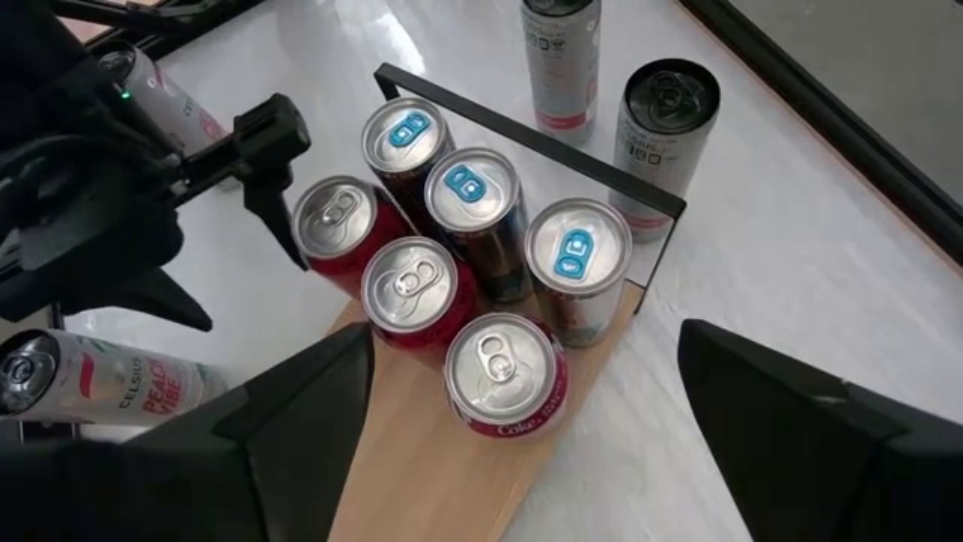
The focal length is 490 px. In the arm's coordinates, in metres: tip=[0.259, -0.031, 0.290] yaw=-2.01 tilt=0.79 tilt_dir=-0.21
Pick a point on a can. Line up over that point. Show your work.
Can: pixel (569, 107)
Where the gripper would land: (579, 445)
Gap right in the image ≈ 0.014 m (measured in the arm's xy plane; from this camera angle, the point appears left of the landing spot)
Gap up in the image ≈ 0.263 m
Image right, in the arm's axes = (cos(yaw), sin(yaw)) = (cos(-2.01), sin(-2.01)) = (-0.425, -0.905)
Image up, in the arm's axes = (-sin(yaw), cos(yaw)) = (0.905, -0.425)
Move = gap right × image right + gap up × image up = 0.014 × (-0.425, -0.905) + 0.263 × (0.905, -0.425) = (0.232, -0.124) m
Target = tip + move = (0.259, -0.031) + (0.232, -0.124) = (0.491, -0.155) m
Distance to move = √(0.232² + (-0.124)²) = 0.263 m
Already lined up (within 0.02 m)? 0.263 ≥ 0.02, so no
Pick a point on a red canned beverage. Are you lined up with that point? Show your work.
Red canned beverage: pixel (349, 220)
Where the gripper would land: (579, 445)
Gap right in the image ≈ -0.117 m
Gap up in the image ≈ 0.113 m
Image right, in the arm's axes = (cos(yaw), sin(yaw)) = (cos(-2.01), sin(-2.01)) = (-0.425, -0.905)
Image up, in the arm's axes = (-sin(yaw), cos(yaw)) = (0.905, -0.425)
Move = gap right × image right + gap up × image up = -0.117 × (-0.425, -0.905) + 0.113 × (0.905, -0.425) = (0.152, 0.058) m
Target = tip + move = (0.259, -0.031) + (0.152, 0.058) = (0.411, 0.027) m
Distance to move = √(0.152² + 0.058²) = 0.163 m
Lined up (within 0.02 m)? 0.163 ≥ 0.02, so no
